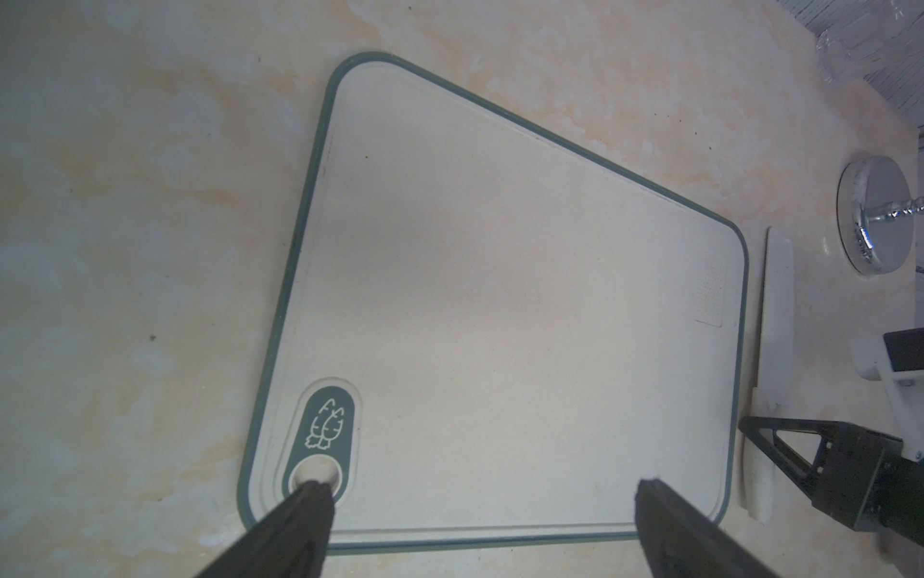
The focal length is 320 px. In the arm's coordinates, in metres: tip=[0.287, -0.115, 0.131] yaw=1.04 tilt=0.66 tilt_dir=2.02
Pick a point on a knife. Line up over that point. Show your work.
Knife: at (777, 301)
Going straight down, the gripper lands at: (394, 396)
Gap right in the picture: about 0.427 m
Gap up in the picture: about 0.062 m
Picture right, in the arm's axes = (cos(yaw), sin(yaw)) = (cos(1.04), sin(1.04)) = (0.506, 0.862)
Picture up, in the arm's axes = (-sin(yaw), cos(yaw)) = (-0.862, 0.506)
Move = gap right * picture right + gap up * picture up = 0.427 * (0.506, 0.862) + 0.062 * (-0.862, 0.506) = (0.163, 0.399) m
Target = tip + move = (0.287, -0.115) + (0.163, 0.399) = (0.450, 0.284) m
Distance to move = sqrt(0.163^2 + 0.399^2) = 0.431 m
Lined up already (within 0.02 m)? 0.431 >= 0.02, so no
